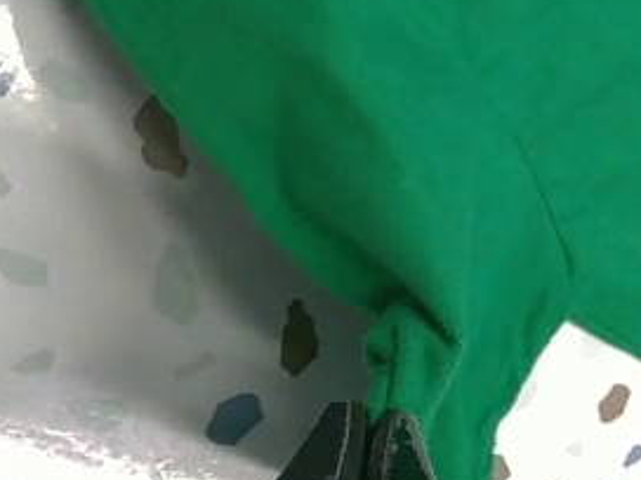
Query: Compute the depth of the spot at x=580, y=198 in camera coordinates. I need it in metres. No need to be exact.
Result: Looks like 0.28 m.
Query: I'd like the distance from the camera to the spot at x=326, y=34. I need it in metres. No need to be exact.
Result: Estimated at 0.20 m.
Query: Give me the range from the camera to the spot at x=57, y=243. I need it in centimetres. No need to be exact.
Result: It's 21 cm away.
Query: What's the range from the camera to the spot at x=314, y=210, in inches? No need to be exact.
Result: The camera is 8 in from the spot at x=314, y=210.
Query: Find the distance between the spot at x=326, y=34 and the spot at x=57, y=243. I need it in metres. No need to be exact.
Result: Approximately 0.07 m.
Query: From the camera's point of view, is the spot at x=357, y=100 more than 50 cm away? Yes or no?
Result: No.
